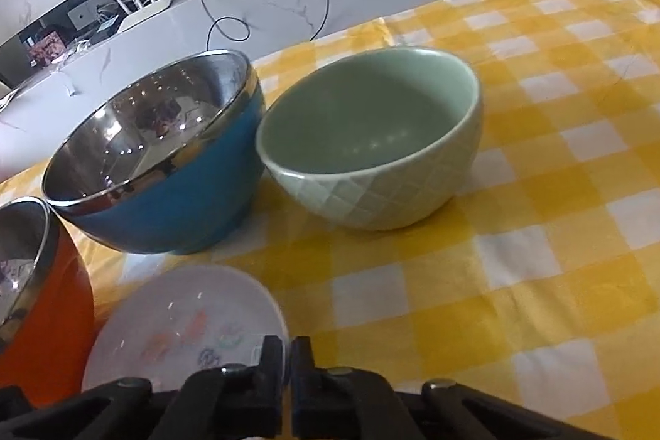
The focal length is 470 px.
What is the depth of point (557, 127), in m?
0.20
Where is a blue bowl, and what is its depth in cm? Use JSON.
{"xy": [164, 168], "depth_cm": 18.0}
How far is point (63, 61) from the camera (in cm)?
140.1
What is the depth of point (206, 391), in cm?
8.8
